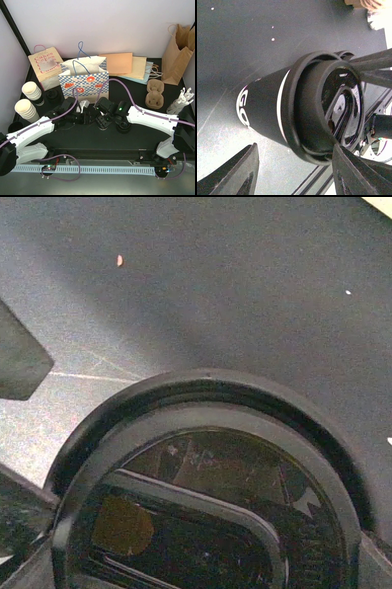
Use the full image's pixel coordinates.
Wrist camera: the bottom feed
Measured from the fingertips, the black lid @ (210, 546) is 0.7 centimeters away.
